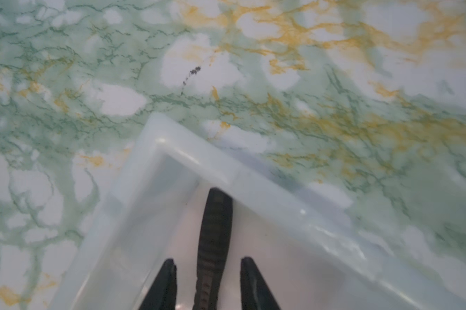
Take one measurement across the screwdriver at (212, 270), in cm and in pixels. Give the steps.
Physical span ≈ 1.5 cm
Edges: (196, 269), (222, 272)
Span in pixels = √((222 - 196)² + (272 - 269)²) = 26 px
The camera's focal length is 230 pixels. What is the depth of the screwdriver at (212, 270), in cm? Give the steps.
Depth = focal length × physical span / span in pixels = 230 × 1.5 / 26 = 13.3 cm
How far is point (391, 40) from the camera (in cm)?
14.6
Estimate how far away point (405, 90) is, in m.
0.14
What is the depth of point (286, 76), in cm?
15.6
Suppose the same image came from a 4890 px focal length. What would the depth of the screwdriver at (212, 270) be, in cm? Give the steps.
Depth = focal length × physical span / span in pixels = 4890 × 1.5 / 26 = 282.1 cm
